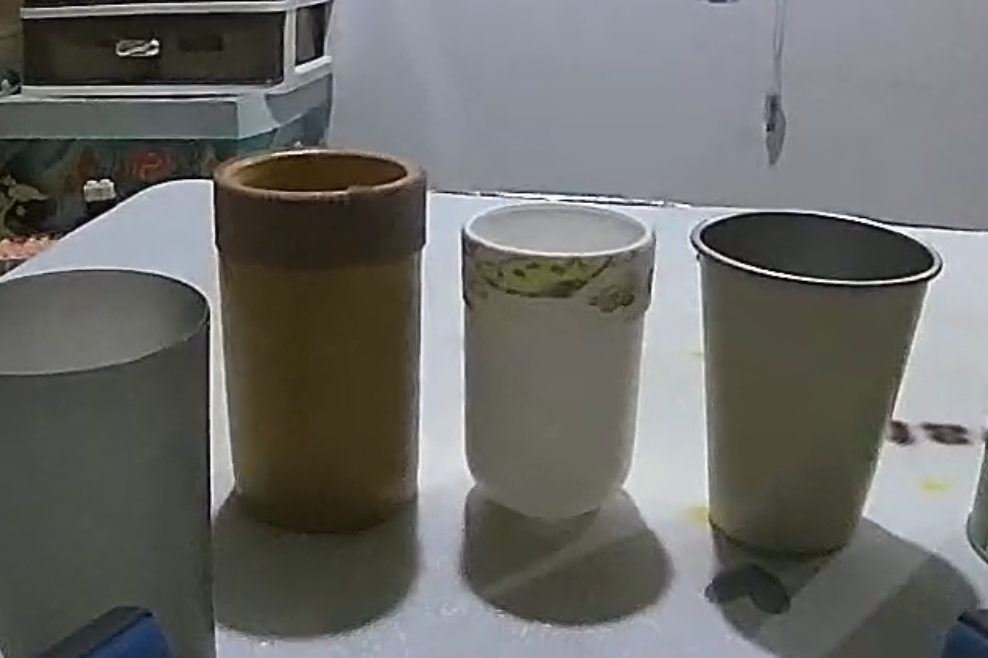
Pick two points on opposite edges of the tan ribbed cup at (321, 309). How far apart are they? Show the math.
Real span: about 13.4 cm
Edges: (321, 150), (321, 532)
Span in pixels = 532 - 150 = 382 px
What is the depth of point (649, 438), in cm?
46.9
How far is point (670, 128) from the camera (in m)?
1.380
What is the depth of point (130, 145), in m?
1.144
